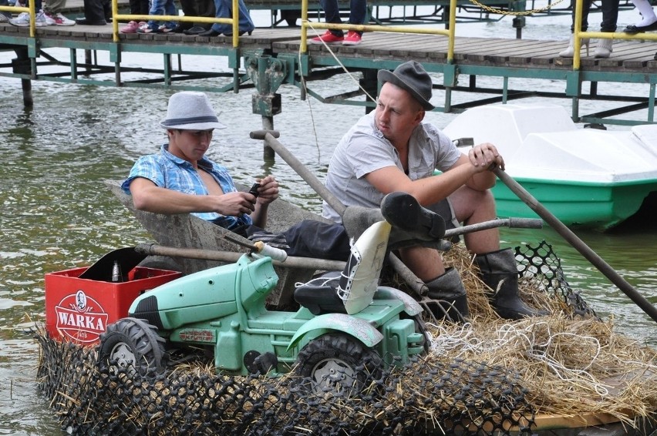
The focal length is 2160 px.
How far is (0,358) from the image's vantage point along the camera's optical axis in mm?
11289

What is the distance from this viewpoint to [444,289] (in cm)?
987

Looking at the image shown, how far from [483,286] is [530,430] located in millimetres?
2629

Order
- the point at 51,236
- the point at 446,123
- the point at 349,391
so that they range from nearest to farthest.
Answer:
the point at 349,391
the point at 51,236
the point at 446,123

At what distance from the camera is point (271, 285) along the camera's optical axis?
9.02 meters

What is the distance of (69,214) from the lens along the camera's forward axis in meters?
18.6

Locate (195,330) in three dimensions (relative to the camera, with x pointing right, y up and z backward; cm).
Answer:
(-58, -49, -936)

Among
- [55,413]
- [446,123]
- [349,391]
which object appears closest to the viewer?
[349,391]

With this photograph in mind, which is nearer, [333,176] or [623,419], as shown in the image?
[623,419]

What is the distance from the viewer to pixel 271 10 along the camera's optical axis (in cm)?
4159

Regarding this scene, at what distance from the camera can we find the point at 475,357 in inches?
353

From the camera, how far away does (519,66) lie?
20.6m

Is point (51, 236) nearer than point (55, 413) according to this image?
No

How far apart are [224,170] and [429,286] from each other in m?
1.91

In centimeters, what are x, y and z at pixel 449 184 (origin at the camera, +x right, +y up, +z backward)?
(52, 15, -938)

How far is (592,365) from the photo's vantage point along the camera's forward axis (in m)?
9.26

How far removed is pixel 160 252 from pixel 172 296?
29.5 inches

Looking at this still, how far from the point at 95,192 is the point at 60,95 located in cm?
1496

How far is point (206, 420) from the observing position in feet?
27.6

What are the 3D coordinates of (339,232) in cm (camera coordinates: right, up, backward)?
(5, -6, -937)

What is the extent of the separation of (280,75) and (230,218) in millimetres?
12757

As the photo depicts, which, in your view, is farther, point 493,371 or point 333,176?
point 333,176

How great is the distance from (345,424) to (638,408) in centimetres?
119
